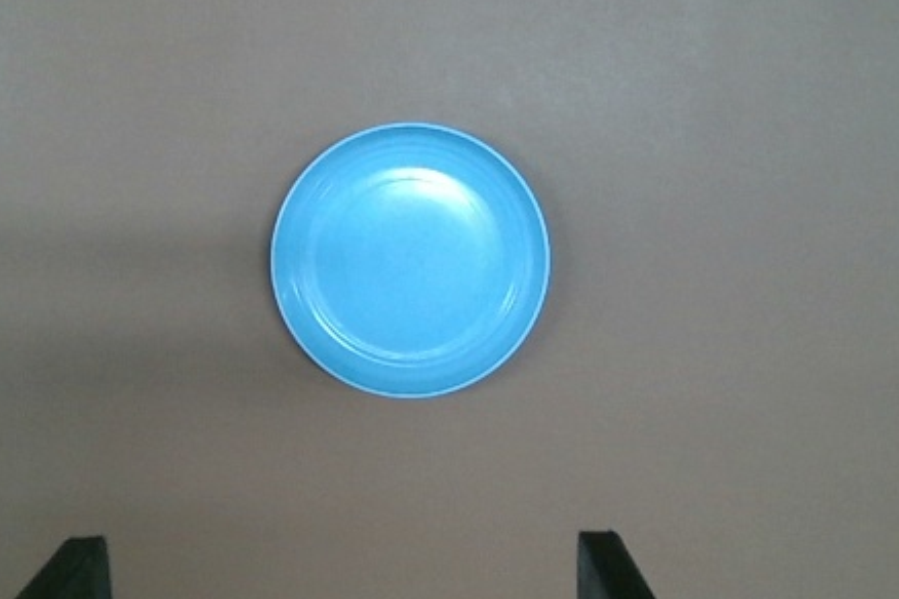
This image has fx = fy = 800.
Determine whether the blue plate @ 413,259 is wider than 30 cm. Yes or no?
no
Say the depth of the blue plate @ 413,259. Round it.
58 cm
